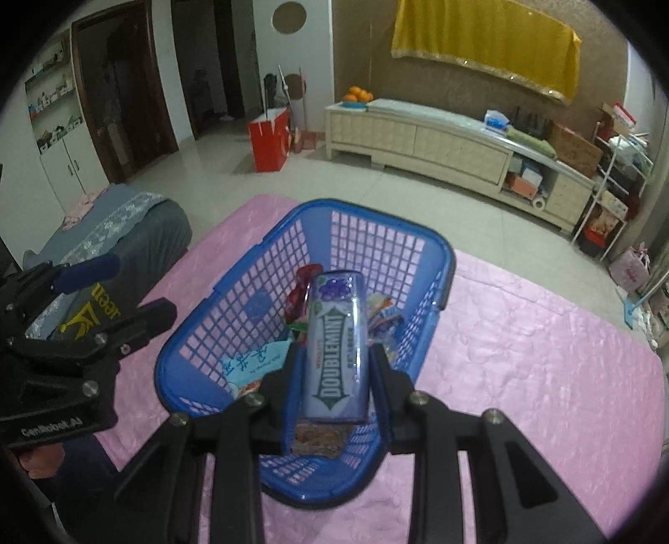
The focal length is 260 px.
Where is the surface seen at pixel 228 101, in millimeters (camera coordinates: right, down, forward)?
(-1431, -2437, 2548)

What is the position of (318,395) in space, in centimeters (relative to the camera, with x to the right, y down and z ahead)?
(-0.8, 5.0, 10.7)

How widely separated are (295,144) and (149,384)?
183.0 cm

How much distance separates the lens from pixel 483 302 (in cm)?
34.6

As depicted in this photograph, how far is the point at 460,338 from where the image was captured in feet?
1.020

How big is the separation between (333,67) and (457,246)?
1.512 m

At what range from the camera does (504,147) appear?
1.013 metres

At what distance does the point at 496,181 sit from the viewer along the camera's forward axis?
1.184m

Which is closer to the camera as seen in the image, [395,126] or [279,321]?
[279,321]

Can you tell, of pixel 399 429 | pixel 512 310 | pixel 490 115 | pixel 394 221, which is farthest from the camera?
pixel 490 115

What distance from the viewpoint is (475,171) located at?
1.213m

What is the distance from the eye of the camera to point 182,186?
152.5 cm

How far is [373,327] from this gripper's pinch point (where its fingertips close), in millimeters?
175

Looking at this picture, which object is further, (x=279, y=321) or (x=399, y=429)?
(x=279, y=321)

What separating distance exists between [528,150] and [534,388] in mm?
1337

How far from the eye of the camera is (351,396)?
106 mm

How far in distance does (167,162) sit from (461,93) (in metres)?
2.612

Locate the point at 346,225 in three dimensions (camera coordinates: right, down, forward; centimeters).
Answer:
(1.2, -6.9, 29.5)

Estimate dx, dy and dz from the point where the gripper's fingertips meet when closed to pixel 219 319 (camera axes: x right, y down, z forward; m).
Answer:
(-0.110, -0.004, 0.091)

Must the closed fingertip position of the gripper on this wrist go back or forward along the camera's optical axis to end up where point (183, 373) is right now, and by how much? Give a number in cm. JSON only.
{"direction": "forward", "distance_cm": 5.4}

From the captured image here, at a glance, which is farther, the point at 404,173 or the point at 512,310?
the point at 404,173

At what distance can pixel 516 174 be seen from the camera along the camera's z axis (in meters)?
1.114

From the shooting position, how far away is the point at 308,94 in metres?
1.557

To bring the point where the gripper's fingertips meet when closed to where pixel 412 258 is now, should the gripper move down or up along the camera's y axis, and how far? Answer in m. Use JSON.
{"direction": "up", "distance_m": 0.066}

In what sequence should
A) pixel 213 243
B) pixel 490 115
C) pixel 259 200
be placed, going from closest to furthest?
pixel 213 243 → pixel 259 200 → pixel 490 115

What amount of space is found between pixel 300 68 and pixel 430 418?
2129 millimetres

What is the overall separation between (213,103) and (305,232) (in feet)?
13.059
